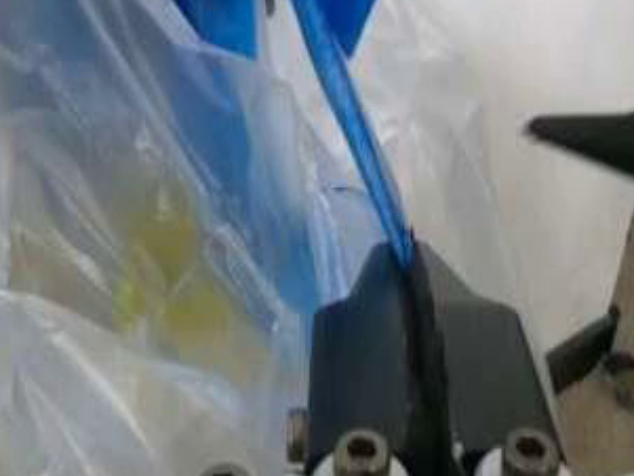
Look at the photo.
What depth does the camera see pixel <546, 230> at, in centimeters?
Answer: 60 cm or so.
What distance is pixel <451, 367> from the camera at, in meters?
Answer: Roughly 0.10 m.
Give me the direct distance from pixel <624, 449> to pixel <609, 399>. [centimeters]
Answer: Close to 5 cm.
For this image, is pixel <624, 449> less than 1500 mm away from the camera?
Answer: Yes.
